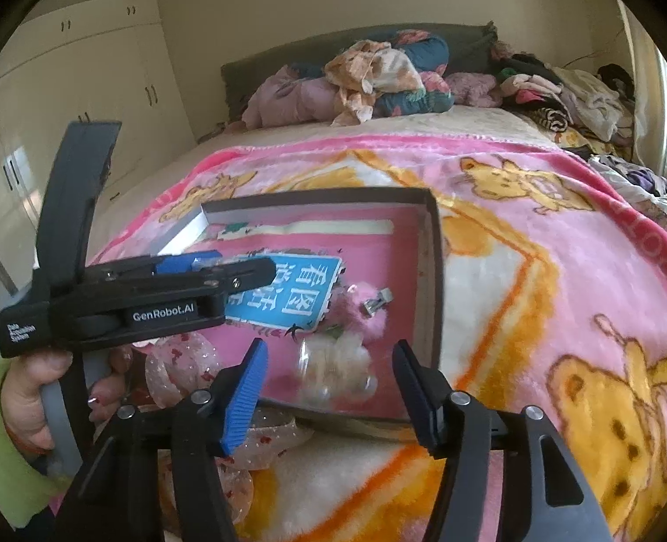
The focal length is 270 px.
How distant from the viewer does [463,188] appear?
32.2 centimetres

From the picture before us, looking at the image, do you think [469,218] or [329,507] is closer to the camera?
[329,507]

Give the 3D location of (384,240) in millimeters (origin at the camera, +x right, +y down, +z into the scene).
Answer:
(49, -29, 254)

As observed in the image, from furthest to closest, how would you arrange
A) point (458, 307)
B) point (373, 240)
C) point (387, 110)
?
point (387, 110)
point (373, 240)
point (458, 307)

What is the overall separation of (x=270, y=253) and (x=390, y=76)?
995 millimetres

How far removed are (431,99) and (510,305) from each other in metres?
1.04

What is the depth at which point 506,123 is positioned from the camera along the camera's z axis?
71.9cm

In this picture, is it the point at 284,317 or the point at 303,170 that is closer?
the point at 284,317

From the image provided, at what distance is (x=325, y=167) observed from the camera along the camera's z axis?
454 millimetres

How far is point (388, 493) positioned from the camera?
0.09 metres

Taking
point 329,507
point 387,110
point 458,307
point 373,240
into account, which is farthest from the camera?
point 387,110

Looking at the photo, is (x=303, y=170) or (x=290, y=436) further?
(x=303, y=170)

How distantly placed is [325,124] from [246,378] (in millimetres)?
1105

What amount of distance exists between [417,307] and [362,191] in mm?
147

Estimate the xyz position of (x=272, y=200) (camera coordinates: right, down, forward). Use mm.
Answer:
(-73, -86, 313)

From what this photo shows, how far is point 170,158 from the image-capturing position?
2.20 meters

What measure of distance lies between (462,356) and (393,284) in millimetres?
80

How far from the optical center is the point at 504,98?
105.5 centimetres

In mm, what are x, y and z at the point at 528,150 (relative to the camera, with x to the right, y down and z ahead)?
(418, -261, 421)

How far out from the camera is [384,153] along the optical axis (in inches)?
18.07

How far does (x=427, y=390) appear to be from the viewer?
0.08m

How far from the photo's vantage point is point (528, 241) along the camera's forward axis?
0.700ft

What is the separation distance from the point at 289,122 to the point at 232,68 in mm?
1305
